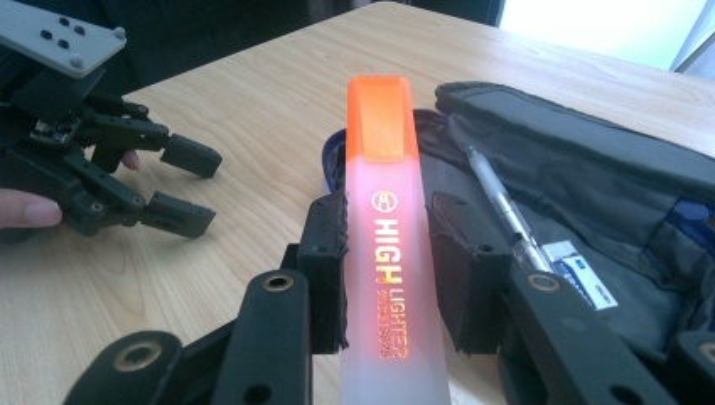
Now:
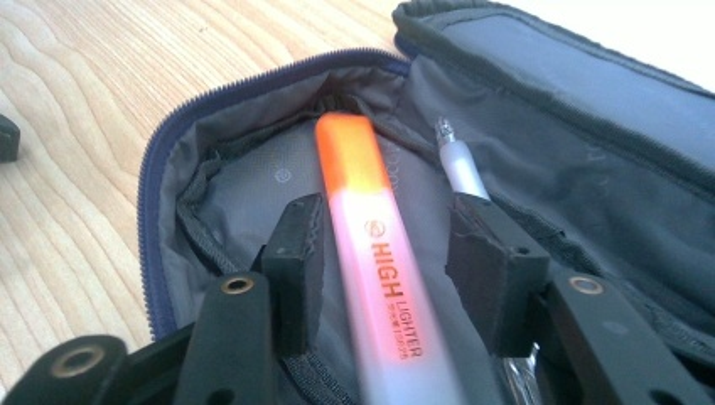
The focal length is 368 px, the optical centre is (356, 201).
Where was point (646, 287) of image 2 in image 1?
[591, 224]
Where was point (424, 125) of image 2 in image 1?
[458, 151]
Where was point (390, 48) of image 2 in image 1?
[434, 109]
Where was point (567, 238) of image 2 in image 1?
[544, 201]
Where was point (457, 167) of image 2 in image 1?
[480, 167]
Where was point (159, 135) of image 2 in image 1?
[327, 148]
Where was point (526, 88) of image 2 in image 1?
[514, 124]
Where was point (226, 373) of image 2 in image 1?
on the gripper
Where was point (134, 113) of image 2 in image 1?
[275, 152]
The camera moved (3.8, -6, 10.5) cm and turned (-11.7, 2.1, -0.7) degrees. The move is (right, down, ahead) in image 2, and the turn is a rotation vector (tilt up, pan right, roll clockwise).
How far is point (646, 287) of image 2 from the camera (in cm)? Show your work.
Same point in image 1: (591, 224)
Lens distortion: small
Without the rotation = (591, 224) rotated by (11.7, -2.1, 0.7) degrees = (574, 152)
Parallax in y = 152 - 287 = -135 px
Pixels from centre = 152 - 201 = -49 px
Depth = (focal length × move down - pixels from centre × move ahead) / parallax = (368 × (-6) - (-49) × 10.5) / (-135) = (-2208 - (-514.5)) / (-135) = -1693.5 / (-135) = 12.5 cm
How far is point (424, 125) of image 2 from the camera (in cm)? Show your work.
Same point in image 1: (458, 151)
Lens distortion: small
Without the rotation = (458, 151) rotated by (11.7, -2.1, 0.7) degrees = (449, 73)
Parallax in y = 73 - 125 = -52 px
Pixels from centre = 73 - 201 = -128 px
Depth = (focal length × move down - pixels from centre × move ahead) / parallax = (368 × (-6) - (-128) × 10.5) / (-52) = (-2208 - (-1344)) / (-52) = -864 / (-52) = 16.6 cm
